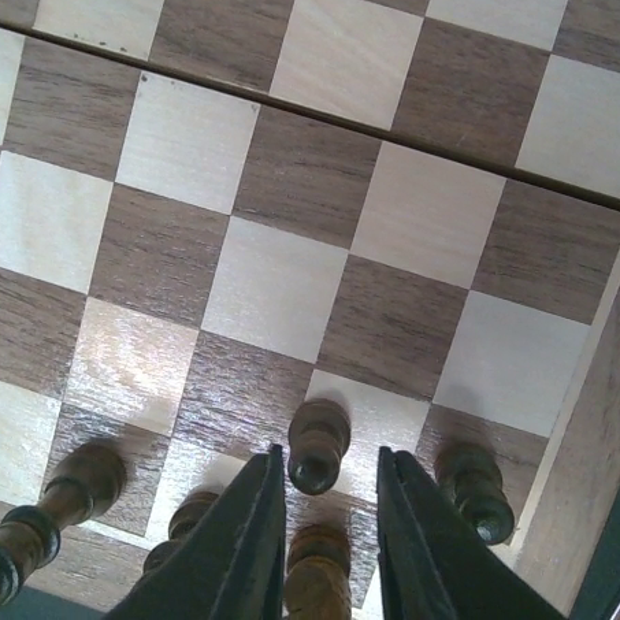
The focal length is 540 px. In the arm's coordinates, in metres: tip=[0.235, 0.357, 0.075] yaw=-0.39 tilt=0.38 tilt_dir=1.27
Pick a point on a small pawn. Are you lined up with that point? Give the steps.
Small pawn: pixel (466, 470)
Where the gripper would land: (333, 451)
Offset right in the image ≈ 0.030 m
Offset up in the image ≈ -0.010 m
Image right, in the arm's axes = (cos(yaw), sin(yaw)) = (cos(-0.39), sin(-0.39)) = (0.925, -0.380)
Image up, in the arm's axes = (-sin(yaw), cos(yaw)) = (0.380, 0.925)
Move = offset right × image right + offset up × image up = 0.030 × (0.925, -0.380) + (-0.010) × (0.380, 0.925) = (0.024, -0.021) m
Target = tip + move = (0.235, 0.357) + (0.024, -0.021) = (0.259, 0.336) m
Distance to move = √(0.024² + (-0.021)²) = 0.032 m
Lined up (within 0.02 m)? 0.032 ≥ 0.02, so no
